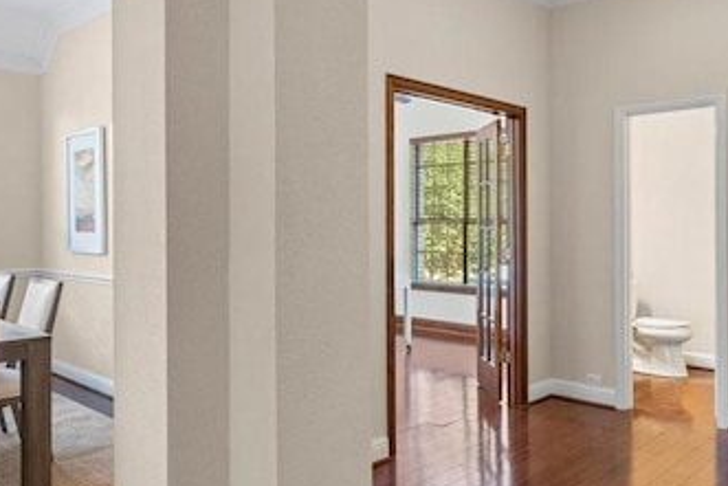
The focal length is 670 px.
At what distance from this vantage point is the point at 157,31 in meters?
1.83

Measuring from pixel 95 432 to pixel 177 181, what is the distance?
303cm

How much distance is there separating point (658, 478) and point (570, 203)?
6.73ft

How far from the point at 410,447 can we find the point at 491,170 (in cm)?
206

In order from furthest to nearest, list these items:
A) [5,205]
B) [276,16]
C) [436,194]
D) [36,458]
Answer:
[436,194], [5,205], [36,458], [276,16]

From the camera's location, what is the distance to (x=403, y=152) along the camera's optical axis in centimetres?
788

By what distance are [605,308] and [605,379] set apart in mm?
484

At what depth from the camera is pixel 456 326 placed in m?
7.32

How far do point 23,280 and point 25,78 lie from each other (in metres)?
1.72

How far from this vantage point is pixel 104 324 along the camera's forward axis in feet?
17.2

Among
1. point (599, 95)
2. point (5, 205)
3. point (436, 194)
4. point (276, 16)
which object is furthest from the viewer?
point (436, 194)

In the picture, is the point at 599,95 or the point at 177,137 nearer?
the point at 177,137

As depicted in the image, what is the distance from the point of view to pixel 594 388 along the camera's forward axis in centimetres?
448

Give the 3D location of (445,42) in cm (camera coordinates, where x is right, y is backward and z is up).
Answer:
(51, -397, 121)

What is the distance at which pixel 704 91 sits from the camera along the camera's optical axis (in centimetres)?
383

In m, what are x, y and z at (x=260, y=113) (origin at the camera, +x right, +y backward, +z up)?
(-0.26, -1.81, 0.34)

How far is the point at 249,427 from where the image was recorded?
187 cm

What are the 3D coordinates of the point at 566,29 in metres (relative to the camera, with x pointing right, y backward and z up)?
(1.46, -4.58, 1.53)

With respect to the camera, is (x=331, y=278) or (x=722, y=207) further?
(x=722, y=207)

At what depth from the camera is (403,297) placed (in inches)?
301

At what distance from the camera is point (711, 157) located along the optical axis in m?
5.31

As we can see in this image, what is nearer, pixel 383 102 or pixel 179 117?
pixel 179 117

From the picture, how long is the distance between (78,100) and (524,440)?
14.0ft
